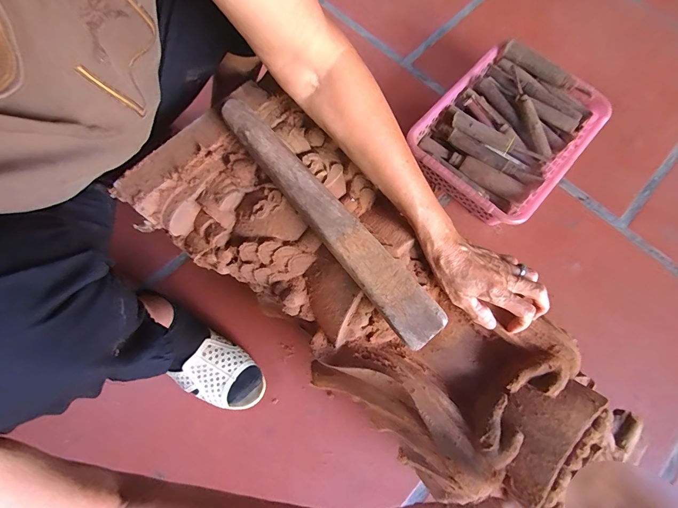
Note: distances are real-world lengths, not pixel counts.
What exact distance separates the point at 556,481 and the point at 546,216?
43.5 cm

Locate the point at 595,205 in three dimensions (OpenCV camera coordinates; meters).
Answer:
(0.475, -0.089, 0.662)

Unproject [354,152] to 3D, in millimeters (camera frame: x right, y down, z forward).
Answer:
(17, -108, 381)

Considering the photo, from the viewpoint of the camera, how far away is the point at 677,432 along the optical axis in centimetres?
53.2

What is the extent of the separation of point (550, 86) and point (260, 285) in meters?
0.621

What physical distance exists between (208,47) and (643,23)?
40.71 inches

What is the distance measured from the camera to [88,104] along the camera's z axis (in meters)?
0.244

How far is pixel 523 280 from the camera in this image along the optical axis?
0.413 meters

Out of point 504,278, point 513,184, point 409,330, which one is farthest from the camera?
point 513,184

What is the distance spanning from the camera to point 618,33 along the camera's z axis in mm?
852

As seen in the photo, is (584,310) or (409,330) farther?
(584,310)

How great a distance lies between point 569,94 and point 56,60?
745 mm

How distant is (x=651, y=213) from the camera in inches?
26.36

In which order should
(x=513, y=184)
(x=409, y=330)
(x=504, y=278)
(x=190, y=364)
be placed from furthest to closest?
(x=513, y=184) → (x=190, y=364) → (x=504, y=278) → (x=409, y=330)

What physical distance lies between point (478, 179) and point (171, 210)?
1.550 feet

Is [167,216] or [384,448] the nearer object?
[167,216]

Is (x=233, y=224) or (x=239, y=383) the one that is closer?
(x=233, y=224)

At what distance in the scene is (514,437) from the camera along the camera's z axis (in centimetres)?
38.0

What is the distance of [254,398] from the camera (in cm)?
53.6

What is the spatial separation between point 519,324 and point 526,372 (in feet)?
0.175

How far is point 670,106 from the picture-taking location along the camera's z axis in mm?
757

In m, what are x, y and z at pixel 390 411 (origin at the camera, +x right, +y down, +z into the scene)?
(0.060, 0.185, 0.419)

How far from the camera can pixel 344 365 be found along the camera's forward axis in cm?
41.9
